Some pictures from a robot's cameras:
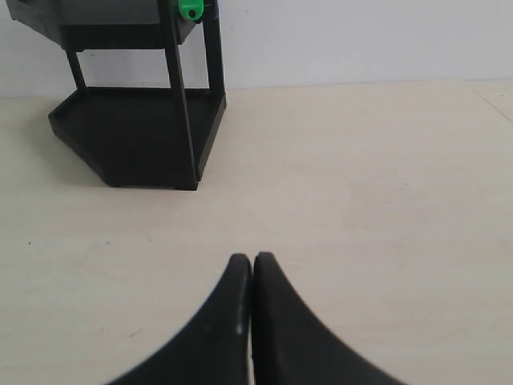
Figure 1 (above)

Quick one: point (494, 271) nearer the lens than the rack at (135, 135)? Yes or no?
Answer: yes
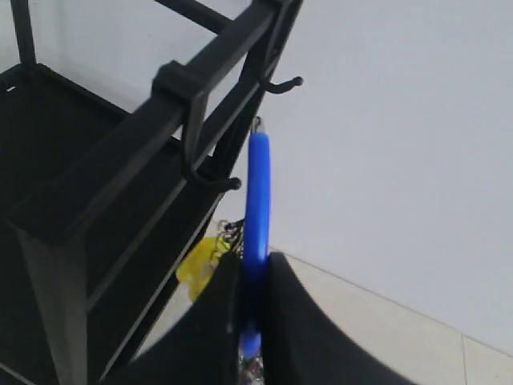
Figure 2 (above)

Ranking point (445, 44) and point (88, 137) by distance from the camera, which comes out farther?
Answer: That would be point (88, 137).
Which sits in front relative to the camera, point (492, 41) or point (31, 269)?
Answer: point (31, 269)
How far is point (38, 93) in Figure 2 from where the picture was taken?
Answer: Estimated at 15.1 inches.
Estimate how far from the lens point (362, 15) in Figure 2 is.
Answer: I'd say 12.2 inches.
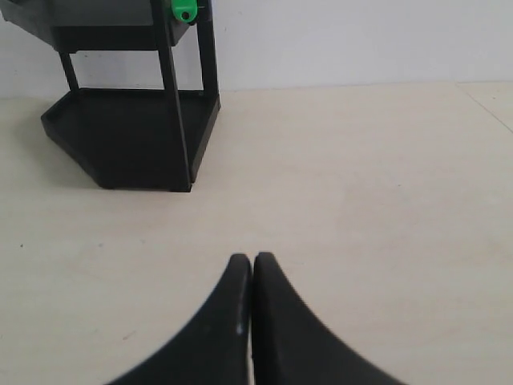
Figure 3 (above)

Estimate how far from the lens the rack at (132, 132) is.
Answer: Somewhere near 21.3 inches.
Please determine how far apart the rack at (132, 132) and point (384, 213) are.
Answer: Roughly 13.5 inches.
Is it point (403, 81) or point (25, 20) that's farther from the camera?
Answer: The more distant is point (403, 81).
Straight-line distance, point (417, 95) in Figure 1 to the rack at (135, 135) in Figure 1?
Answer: roughly 17.3 inches
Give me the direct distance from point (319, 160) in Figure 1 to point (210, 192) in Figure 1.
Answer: It comes to 5.7 inches.
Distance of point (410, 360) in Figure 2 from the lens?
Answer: Close to 20.4 inches.
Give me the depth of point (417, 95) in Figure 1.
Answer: Roughly 25.0 inches from the viewpoint.
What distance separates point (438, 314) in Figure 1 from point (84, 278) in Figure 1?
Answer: approx 11.7 inches
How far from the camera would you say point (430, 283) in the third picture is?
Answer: Roughly 13.3 inches.
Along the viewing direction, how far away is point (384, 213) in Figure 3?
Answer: Depth: 16.2 inches.
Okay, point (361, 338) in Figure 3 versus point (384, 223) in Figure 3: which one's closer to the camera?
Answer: It looks like point (361, 338) in Figure 3 is nearer.
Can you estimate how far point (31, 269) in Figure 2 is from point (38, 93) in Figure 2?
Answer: Around 13.0 inches, point to point.
